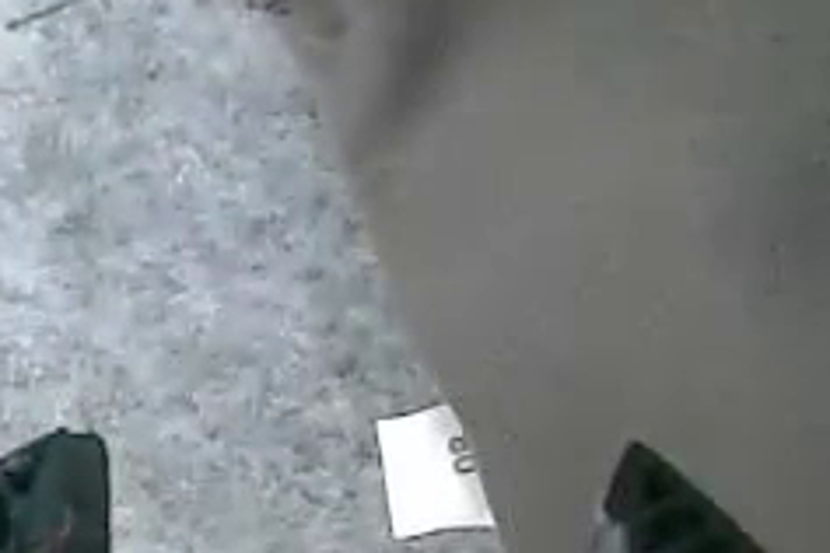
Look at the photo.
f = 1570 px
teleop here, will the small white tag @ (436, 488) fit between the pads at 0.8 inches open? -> Yes
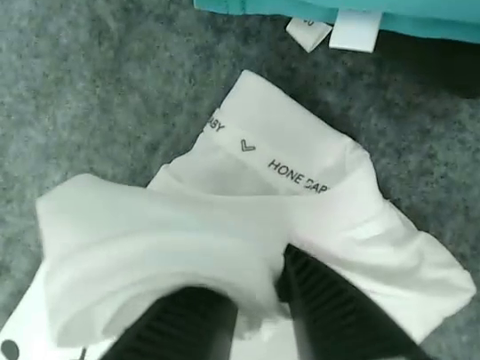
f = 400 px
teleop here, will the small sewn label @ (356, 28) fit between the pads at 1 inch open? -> Yes
